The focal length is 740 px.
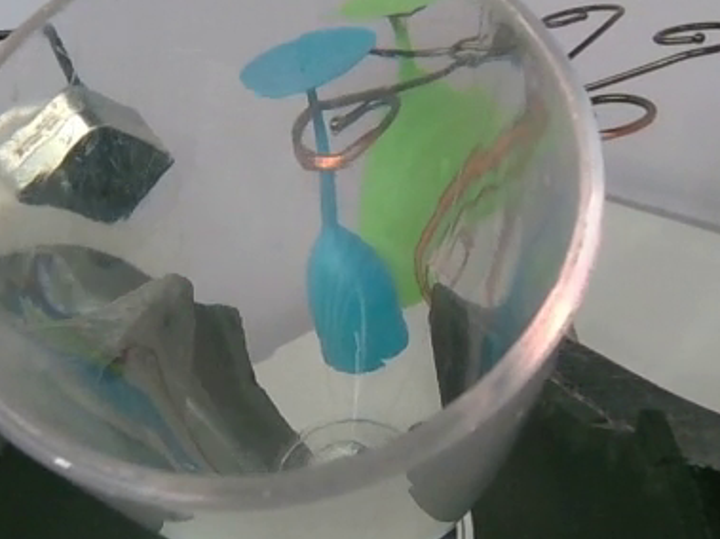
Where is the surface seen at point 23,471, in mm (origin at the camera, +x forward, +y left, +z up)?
(69, 31, -19)

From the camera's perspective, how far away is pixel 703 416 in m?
0.081

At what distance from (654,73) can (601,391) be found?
31.98 inches

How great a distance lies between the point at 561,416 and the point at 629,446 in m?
0.015

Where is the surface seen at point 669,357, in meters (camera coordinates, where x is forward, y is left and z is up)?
(0.665, -0.268, -0.075)

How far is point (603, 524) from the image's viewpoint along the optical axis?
74 mm

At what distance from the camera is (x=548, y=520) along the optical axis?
0.090m

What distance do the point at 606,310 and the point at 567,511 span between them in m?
0.692

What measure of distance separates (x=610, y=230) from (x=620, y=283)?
0.108 meters

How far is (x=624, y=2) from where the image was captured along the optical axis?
794mm

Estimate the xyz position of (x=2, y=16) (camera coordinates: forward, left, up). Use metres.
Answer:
(0.619, 0.315, 0.223)

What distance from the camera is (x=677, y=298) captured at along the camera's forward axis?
0.730 metres

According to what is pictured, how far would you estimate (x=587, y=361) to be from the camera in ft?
0.326

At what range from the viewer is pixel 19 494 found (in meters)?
0.067

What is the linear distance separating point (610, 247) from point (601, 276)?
0.056 m

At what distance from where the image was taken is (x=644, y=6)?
2.551 ft

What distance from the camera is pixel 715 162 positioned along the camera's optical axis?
807 mm
